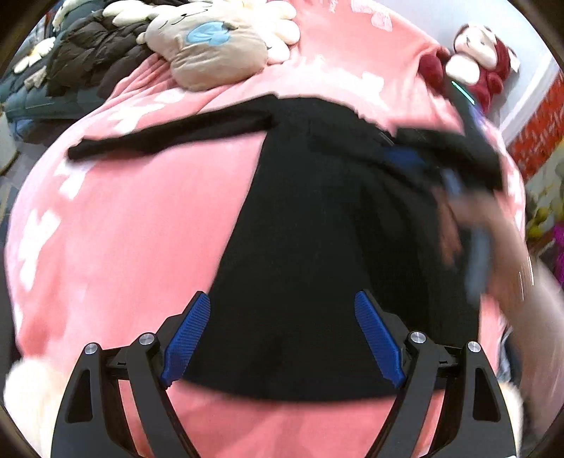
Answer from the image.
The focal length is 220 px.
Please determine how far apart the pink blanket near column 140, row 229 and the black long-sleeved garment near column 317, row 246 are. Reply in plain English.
Best guess: 191 millimeters.
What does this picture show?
A black garment lies on pink bedding with plush toys at the far end, while a blurry hand holding a dark device reaches in from the right and gripper jaws show in the foreground.
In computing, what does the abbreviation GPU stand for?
Graphics processing unit
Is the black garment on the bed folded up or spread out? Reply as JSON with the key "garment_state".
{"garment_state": "spread out"}
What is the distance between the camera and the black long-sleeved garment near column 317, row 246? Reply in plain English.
The camera is 218 millimeters from the black long-sleeved garment near column 317, row 246.
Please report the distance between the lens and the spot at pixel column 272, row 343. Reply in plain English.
That's 162 millimeters.
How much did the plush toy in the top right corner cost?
Can't tell from the photo
